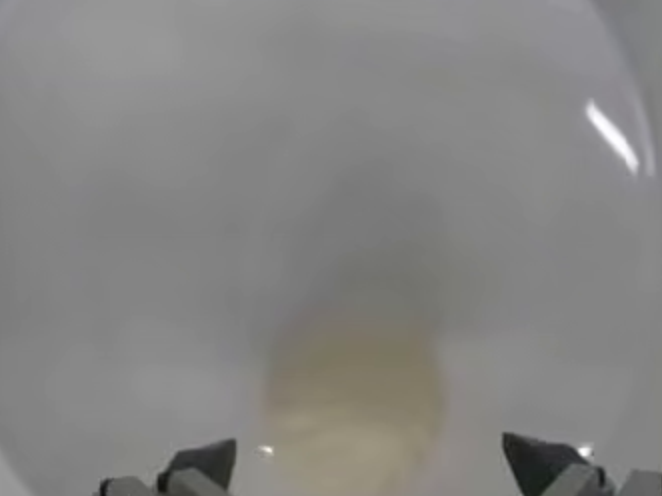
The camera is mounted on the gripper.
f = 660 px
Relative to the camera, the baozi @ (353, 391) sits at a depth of 29.4 centimetres.
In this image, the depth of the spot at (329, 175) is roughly 29.0 centimetres.
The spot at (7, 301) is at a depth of 25.2 centimetres.
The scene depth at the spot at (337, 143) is 29.0 centimetres.
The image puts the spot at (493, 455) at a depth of 30.3 centimetres.
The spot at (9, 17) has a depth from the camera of 25.6 centimetres.
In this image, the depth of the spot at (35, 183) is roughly 25.4 centimetres.
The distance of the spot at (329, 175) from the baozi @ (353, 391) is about 9.6 centimetres.
